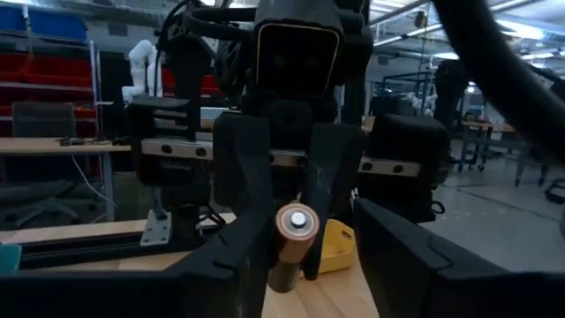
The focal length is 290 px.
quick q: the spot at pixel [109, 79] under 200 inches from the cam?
yes
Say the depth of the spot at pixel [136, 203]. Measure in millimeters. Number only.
2973
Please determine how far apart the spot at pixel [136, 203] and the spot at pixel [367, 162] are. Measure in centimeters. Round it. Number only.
325
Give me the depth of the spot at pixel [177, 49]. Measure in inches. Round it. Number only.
18
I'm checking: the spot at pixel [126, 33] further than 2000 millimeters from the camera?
yes
